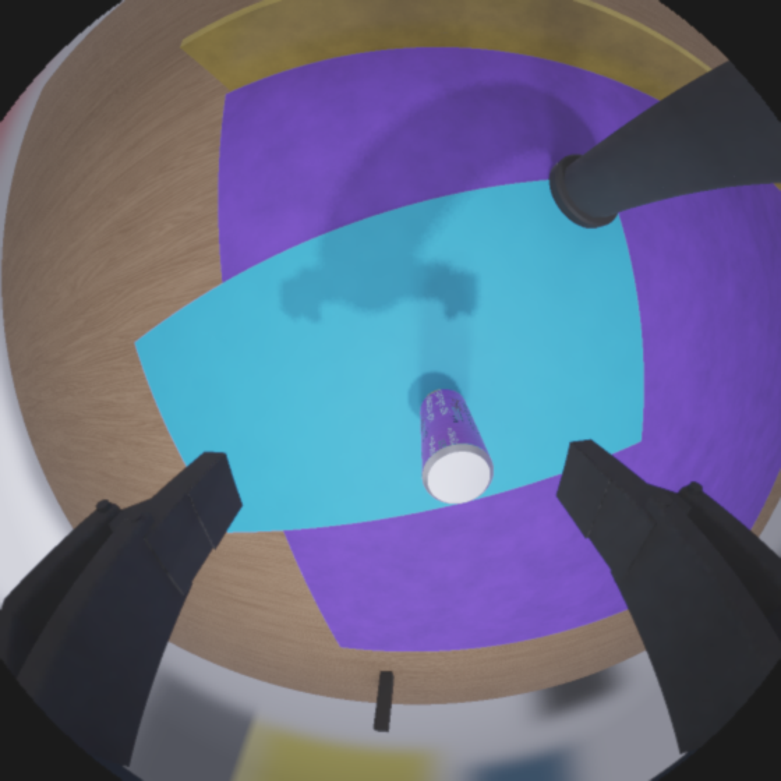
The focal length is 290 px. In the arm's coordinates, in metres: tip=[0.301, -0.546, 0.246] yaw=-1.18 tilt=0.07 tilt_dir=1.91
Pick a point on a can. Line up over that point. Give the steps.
Can: at (452, 449)
Where the gripper would land: (410, 348)
Gap right in the image ≈ 0.031 m
Gap up in the image ≈ -0.046 m
Image right, in the arm's axes = (cos(yaw), sin(yaw)) = (cos(-1.18), sin(-1.18)) = (0.381, -0.925)
Image up, in the arm's axes = (-sin(yaw), cos(yaw)) = (0.925, 0.381)
Move = gap right × image right + gap up × image up = 0.031 × (0.381, -0.925) + (-0.046) × (0.925, 0.381) = (-0.031, -0.046) m
New position = tip + move = (0.301, -0.546) + (-0.031, -0.046) = (0.270, -0.592) m
Distance to move = √((-0.031)² + (-0.046)²) = 0.055 m
Lined up to begin with (within 0.02 m)? 0.055 ≥ 0.02, so no
